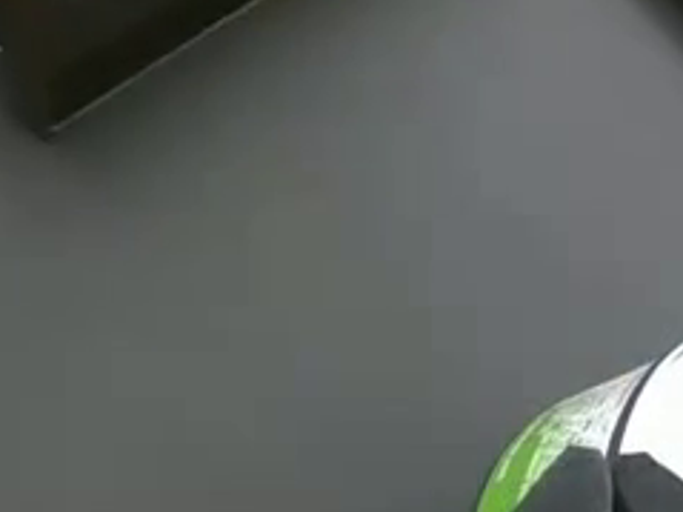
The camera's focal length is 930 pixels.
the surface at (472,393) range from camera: 0.21 meters
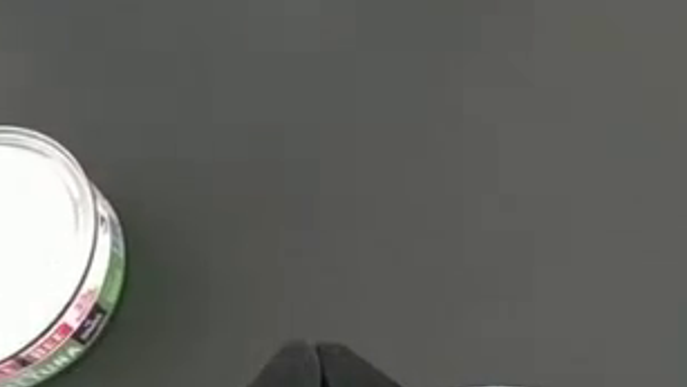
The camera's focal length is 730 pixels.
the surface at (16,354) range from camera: 0.20 meters
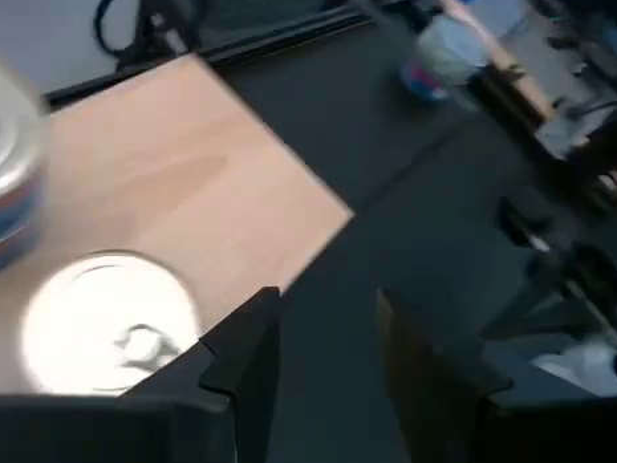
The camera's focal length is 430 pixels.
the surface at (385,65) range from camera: 0.57 meters
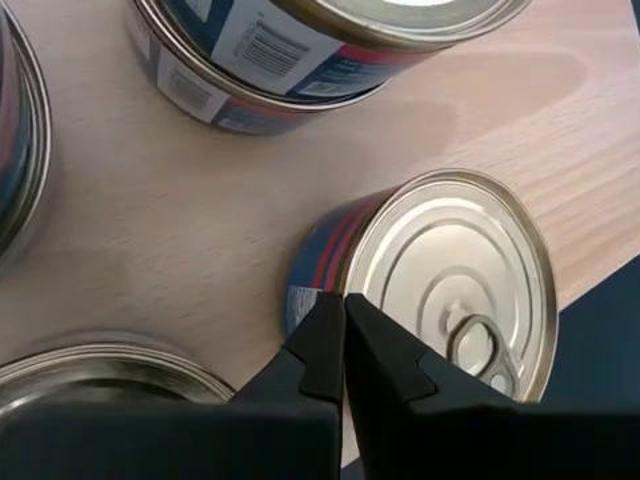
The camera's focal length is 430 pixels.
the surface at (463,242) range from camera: 0.13 meters
